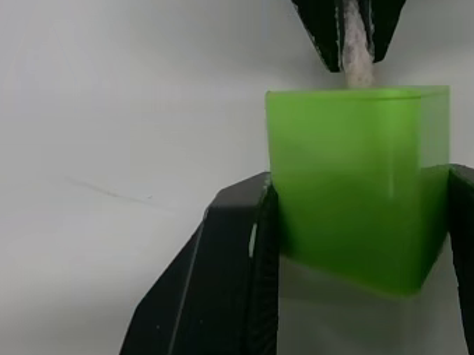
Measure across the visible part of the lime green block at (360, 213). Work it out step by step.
Real size ≈ 2.9 cm
Edge pixels: (357, 89), (363, 285)
Size in the image = √((363 − 357)² + (285 − 89)²) = 196 px
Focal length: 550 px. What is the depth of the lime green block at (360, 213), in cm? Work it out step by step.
Distance from the camera = focal length × real size ÷ size in the image = 550 × 2.9 ÷ 196 = 8.1 cm
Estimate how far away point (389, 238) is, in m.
0.078
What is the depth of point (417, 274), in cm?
7.9
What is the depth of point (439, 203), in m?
0.089
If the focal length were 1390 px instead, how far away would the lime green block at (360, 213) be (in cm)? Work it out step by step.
Distance from the camera = focal length × real size ÷ size in the image = 1390 × 2.9 ÷ 196 = 20.6 cm
